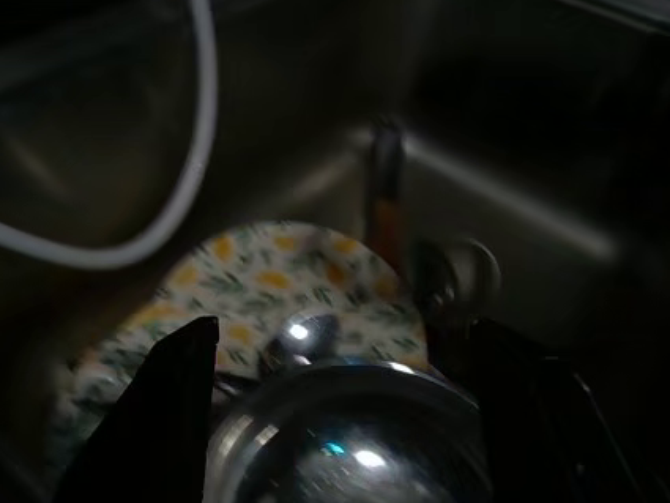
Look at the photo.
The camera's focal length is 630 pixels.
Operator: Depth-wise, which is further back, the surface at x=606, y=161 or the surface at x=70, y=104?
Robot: That would be the surface at x=606, y=161.
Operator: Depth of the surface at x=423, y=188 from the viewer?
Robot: Depth: 23.4 in.
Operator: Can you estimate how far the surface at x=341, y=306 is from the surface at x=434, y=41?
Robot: My estimate is 10.2 in.
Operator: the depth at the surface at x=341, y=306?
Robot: Maybe 17.8 in.
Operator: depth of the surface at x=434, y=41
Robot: Approximately 22.1 in.
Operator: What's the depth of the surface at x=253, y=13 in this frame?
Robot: Approximately 16.7 in.
